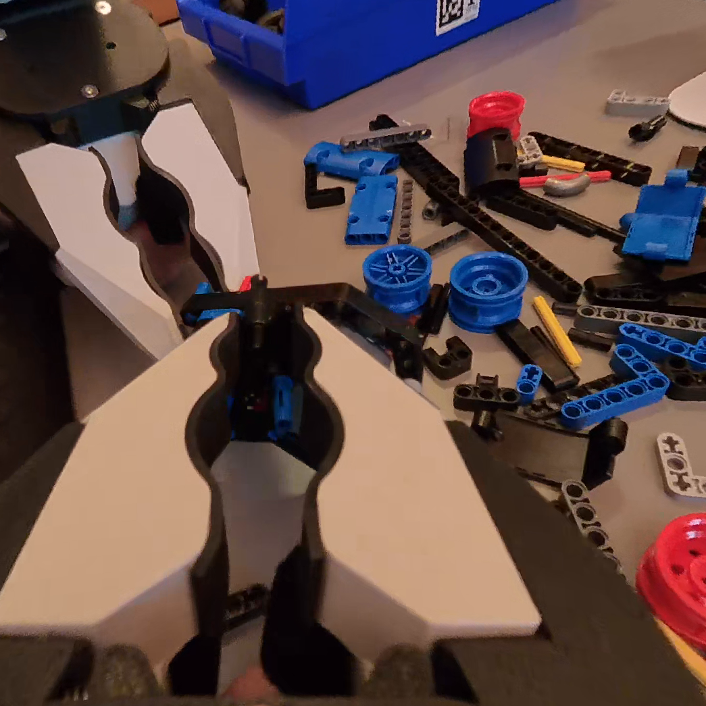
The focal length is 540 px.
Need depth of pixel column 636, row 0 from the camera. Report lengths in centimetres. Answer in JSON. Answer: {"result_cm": 47.0}
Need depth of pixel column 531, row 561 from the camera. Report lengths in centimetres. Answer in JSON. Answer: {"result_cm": 7.5}
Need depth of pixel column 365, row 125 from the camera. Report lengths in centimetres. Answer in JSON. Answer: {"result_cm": 39.1}
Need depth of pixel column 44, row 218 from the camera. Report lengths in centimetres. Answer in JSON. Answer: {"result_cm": 16.5}
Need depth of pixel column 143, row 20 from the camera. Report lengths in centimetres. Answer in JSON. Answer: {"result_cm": 20.3}
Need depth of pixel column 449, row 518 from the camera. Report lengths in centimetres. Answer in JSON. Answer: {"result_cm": 7.9}
